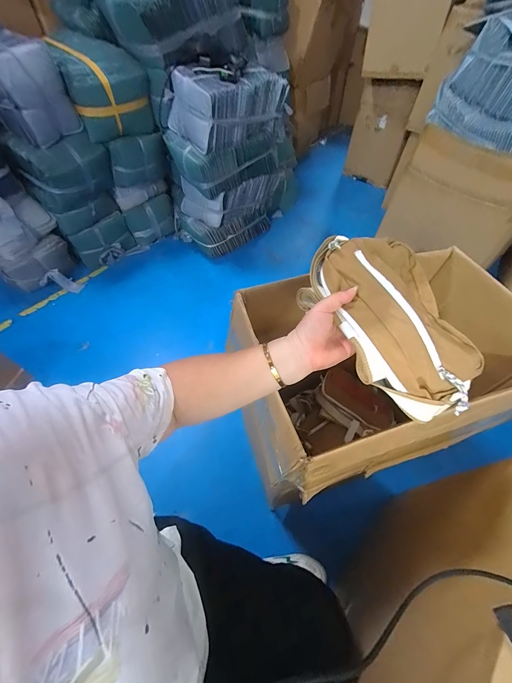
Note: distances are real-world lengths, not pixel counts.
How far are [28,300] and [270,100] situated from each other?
5.572 ft

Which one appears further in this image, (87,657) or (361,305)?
(361,305)

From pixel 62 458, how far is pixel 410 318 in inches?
15.84

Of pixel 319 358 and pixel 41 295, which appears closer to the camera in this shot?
pixel 319 358

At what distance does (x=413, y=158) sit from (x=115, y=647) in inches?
75.33

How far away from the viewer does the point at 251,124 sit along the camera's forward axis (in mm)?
1310

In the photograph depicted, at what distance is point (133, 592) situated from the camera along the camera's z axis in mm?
233

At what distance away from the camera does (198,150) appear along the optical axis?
129.5 cm

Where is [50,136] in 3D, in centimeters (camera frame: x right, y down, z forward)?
(-89.4, -89.2, 125.3)

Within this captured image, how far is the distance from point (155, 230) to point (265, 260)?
0.725m

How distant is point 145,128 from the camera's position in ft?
4.549

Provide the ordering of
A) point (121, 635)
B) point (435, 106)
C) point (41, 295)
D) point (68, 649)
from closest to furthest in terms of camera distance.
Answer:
point (68, 649) → point (121, 635) → point (435, 106) → point (41, 295)

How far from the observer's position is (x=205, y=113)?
115.6cm

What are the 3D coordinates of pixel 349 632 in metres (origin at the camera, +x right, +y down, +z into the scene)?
(0.188, 0.587, 0.580)

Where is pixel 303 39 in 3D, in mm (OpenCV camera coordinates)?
(312, -1959, 1869)

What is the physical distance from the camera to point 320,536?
116.1 centimetres

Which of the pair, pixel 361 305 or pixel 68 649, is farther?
pixel 361 305

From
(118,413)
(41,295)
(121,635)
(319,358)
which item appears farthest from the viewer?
(41,295)

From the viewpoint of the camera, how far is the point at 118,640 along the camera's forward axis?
8.19 inches

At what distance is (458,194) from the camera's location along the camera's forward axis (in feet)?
4.617

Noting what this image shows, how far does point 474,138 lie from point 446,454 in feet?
4.513

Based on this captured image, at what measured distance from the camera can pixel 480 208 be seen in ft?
4.496

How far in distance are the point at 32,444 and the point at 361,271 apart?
400 millimetres
